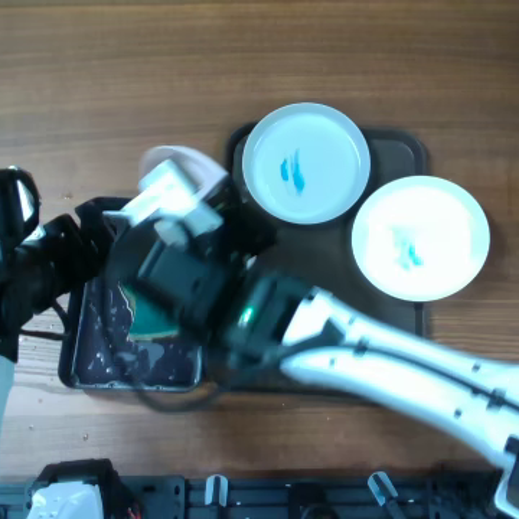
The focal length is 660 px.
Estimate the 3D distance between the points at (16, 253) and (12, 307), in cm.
10.3
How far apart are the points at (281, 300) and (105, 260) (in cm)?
22.7
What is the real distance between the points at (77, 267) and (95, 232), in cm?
3.9
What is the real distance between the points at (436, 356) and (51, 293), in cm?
35.1
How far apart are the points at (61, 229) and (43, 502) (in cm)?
26.6
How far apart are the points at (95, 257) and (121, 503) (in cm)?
28.7
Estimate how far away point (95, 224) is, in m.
0.643
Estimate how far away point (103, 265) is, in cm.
64.1
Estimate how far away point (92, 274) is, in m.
0.632
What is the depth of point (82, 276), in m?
0.633
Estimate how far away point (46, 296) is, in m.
0.593
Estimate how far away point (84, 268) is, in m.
0.631
